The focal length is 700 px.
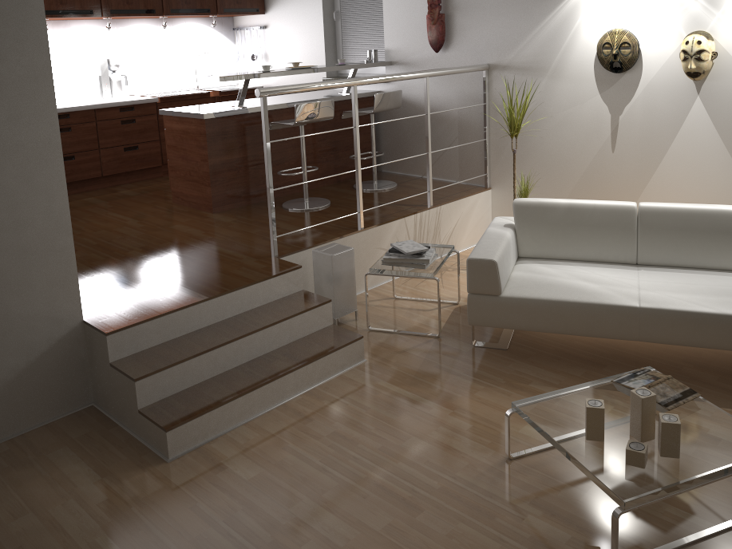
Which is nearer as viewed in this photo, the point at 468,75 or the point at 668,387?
the point at 668,387

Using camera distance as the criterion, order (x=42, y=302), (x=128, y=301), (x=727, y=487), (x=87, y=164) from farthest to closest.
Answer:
(x=87, y=164)
(x=128, y=301)
(x=42, y=302)
(x=727, y=487)

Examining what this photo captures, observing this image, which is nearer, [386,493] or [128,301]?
[386,493]

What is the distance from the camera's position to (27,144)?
10.5ft

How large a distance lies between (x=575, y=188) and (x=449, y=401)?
247 cm

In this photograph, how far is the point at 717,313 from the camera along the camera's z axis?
347cm

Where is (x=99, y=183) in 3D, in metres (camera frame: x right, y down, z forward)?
(-2.50, -0.86, 6.56)

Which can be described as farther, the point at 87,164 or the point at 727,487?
the point at 87,164

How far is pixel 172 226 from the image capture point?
520 centimetres

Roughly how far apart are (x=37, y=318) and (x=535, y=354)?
2.57 m

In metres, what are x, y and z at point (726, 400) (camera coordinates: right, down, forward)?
(1.72, 0.59, 3.45)

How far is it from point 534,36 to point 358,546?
3957 millimetres

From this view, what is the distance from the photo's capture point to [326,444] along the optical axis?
3.30m

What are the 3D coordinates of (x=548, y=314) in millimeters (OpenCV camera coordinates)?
(960, 207, 3755)

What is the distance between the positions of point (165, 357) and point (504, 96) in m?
3.43

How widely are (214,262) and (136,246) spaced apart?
0.73 m

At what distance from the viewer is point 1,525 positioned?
292cm

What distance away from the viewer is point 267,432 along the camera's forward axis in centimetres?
342

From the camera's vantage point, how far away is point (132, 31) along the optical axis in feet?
23.0

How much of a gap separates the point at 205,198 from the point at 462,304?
221 centimetres

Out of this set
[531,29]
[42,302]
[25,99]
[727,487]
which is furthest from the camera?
[531,29]

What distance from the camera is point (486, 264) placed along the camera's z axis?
378 centimetres

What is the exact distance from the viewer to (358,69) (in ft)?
22.3
